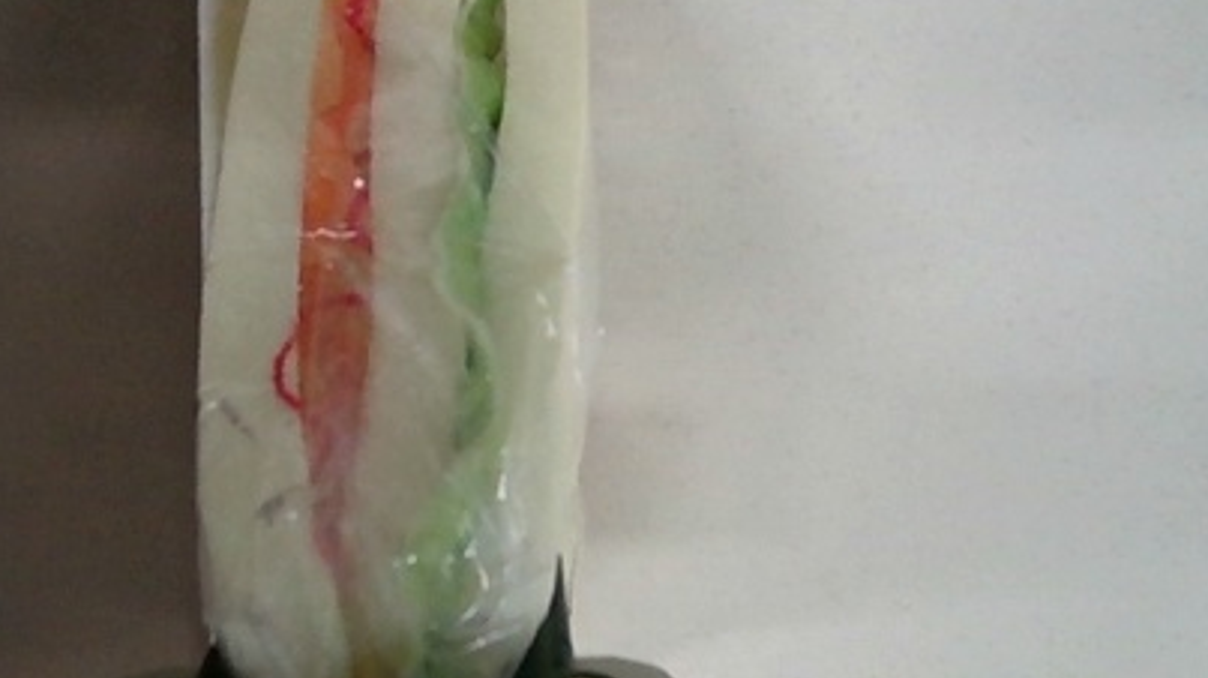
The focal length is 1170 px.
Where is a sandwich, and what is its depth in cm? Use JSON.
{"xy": [397, 235], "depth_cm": 13.2}
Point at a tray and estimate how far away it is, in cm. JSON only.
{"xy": [1056, 16], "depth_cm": 20.7}
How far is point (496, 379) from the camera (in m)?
0.126
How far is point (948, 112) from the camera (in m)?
0.211
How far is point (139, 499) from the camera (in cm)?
22.3
